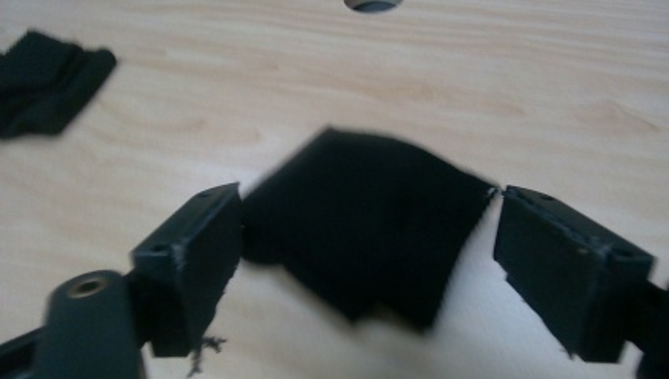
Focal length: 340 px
camera to pixel (237, 131) distance pls
In meters, please. Roughly is fine. Answer: about 0.21 metres
Out of pixel (586, 165) and pixel (112, 21), which is closer in? Answer: pixel (586, 165)
Measure how far pixel (600, 286) and pixel (612, 176) are from each other. In meters, please. Roughly is fine. Answer: about 0.15 metres
Depth of pixel (612, 176) from the viewer, in meters? Roughly is fine. Answer: about 0.17 metres
